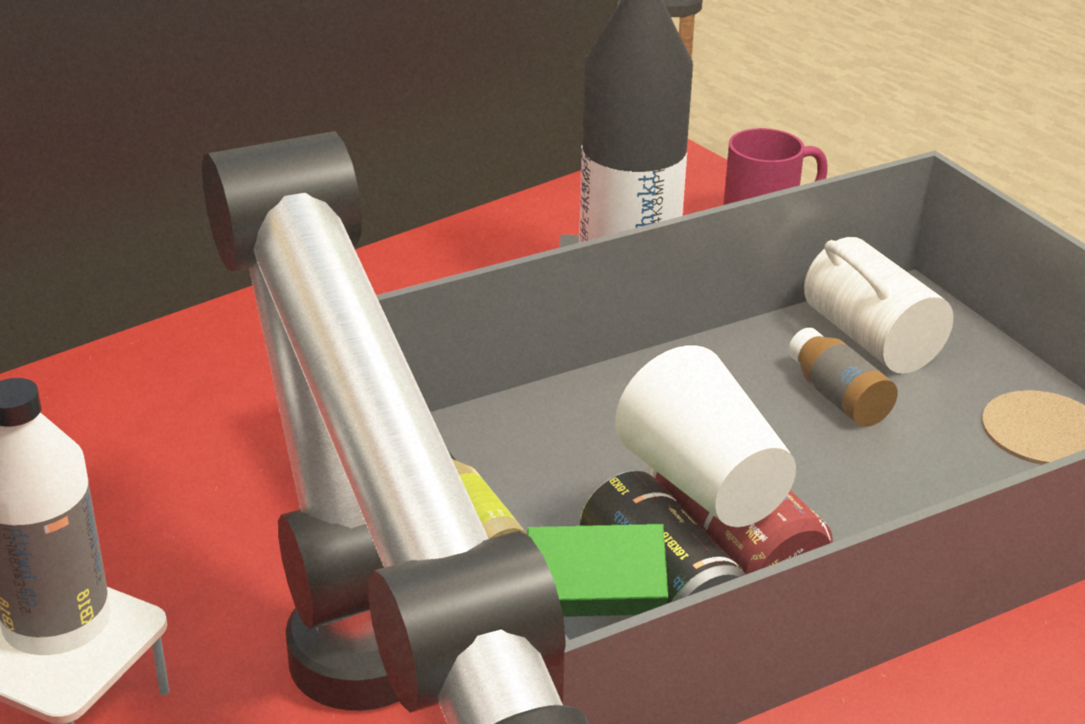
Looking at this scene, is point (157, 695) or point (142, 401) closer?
point (157, 695)

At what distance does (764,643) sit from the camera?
101.6 cm

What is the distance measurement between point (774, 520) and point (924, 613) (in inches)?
4.56

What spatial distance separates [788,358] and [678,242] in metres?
0.140

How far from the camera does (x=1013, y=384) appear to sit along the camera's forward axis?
1362 mm

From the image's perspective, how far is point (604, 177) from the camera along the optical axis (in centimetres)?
135.0

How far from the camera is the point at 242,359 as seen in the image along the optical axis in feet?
4.526

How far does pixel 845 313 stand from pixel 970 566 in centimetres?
34.2

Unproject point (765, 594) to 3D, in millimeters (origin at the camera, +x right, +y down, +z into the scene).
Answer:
(135, 141, 991)

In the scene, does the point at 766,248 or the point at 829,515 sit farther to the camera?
the point at 766,248

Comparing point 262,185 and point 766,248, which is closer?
point 262,185

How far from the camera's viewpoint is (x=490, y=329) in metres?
1.302

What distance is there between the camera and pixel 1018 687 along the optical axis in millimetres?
1077

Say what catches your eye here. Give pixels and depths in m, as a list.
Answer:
- mug (878, 304): 1.348 m
- box (605, 567): 1.044 m

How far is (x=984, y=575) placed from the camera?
1.098m

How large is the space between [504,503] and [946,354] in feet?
1.399

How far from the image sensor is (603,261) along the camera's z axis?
4.342ft

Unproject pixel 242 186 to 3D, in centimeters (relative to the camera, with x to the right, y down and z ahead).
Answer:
(-17.7, -10.3, 96.6)
